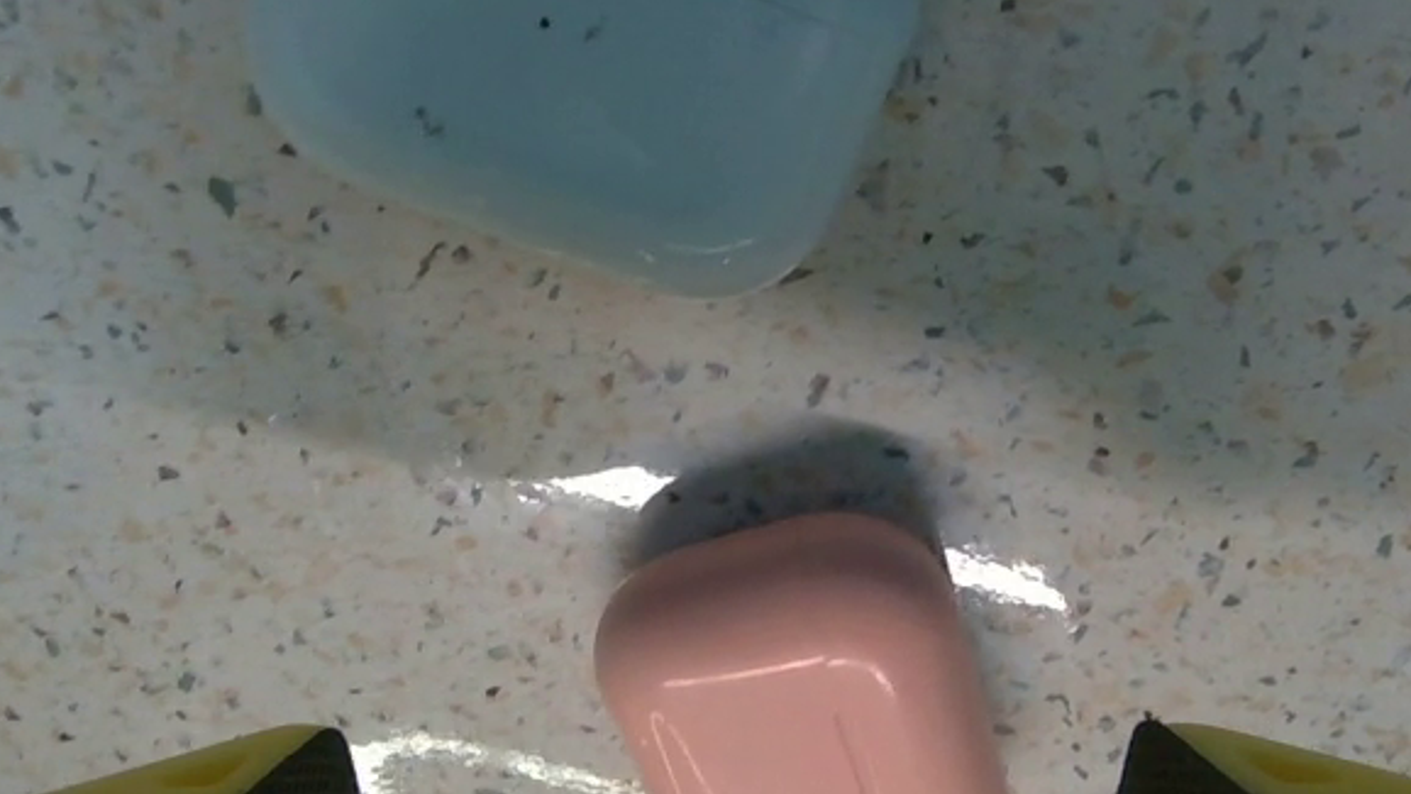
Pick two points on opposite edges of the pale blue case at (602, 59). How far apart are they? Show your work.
Real size ≈ 6.0 cm
Opposite edges: (250, 59), (902, 59)
Size in the image = 902 - 250 = 652 px
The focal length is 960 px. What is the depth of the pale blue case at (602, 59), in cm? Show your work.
Distance = focal length · real size / size in the image = 960 · 6.0 / 652 = 8.8 cm
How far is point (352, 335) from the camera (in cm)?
11.6
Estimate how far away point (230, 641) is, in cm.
13.6
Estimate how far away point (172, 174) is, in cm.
11.0
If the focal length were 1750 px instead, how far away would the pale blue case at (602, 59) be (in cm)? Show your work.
Distance = focal length · real size / size in the image = 1750 · 6.0 / 652 = 16.1 cm
